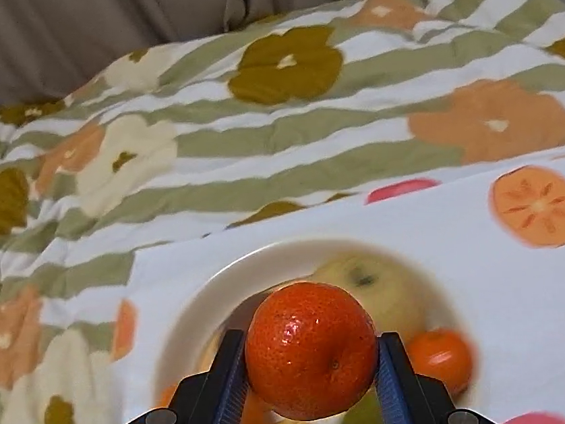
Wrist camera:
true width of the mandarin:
3.6 centimetres
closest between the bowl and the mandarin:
the mandarin
